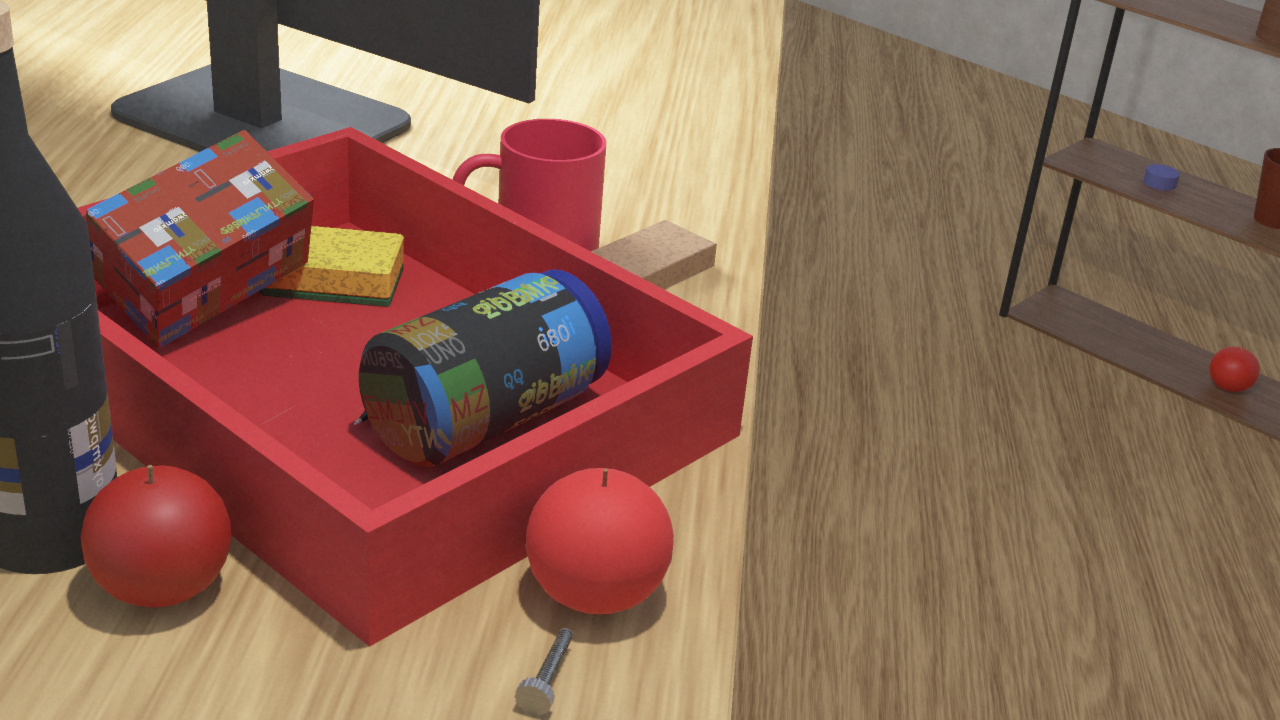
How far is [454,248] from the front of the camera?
112.7 centimetres

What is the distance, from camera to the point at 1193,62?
3397mm

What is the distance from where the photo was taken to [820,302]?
2.690 meters

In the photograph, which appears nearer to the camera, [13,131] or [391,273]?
[13,131]

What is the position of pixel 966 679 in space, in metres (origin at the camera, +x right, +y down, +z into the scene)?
(0.399, 0.390, 1.905)

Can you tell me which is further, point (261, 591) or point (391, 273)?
point (391, 273)

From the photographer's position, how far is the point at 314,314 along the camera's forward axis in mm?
1087

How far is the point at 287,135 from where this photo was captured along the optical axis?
4.336 ft

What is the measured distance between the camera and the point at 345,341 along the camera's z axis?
1060 mm

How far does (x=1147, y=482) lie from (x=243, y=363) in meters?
1.635

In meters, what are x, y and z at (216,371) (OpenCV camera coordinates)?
(-0.276, 0.007, 1.016)

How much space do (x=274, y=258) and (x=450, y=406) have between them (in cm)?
22.8

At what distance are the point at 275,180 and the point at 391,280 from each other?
0.112m

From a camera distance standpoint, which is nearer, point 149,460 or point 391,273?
point 149,460

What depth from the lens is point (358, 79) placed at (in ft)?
4.809

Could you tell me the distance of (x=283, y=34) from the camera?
1550 mm

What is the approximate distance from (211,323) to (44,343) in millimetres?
295

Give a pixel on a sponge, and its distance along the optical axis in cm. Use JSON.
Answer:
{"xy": [345, 268], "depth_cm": 108.9}
